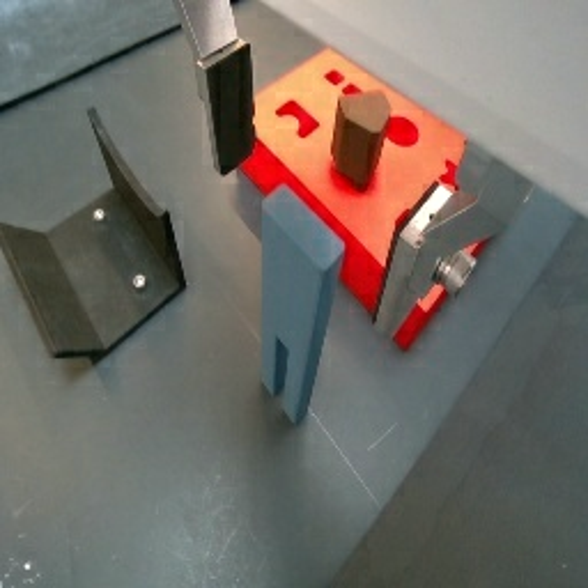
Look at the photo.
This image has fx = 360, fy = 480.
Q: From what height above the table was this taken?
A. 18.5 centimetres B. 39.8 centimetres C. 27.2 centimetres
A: C
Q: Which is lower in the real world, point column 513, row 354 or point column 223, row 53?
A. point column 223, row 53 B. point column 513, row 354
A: B
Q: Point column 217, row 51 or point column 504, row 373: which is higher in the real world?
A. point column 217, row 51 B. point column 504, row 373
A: A
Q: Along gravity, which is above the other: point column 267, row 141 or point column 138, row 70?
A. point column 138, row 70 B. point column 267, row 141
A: B
